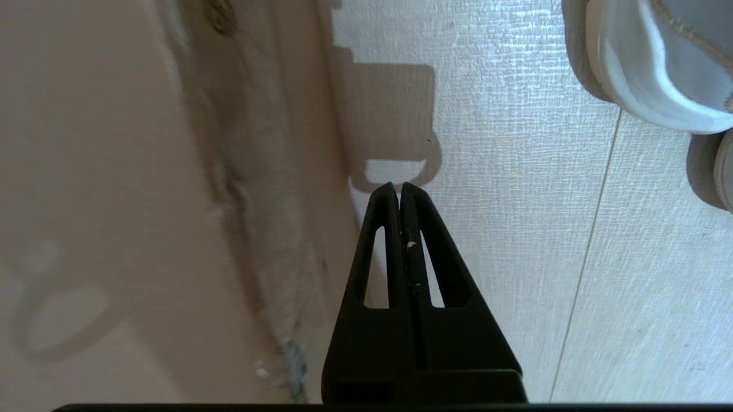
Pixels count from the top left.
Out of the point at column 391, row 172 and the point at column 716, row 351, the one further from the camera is the point at column 716, row 351.
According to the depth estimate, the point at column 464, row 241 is 29 cm from the camera.
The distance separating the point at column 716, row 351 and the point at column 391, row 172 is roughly 33 cm.
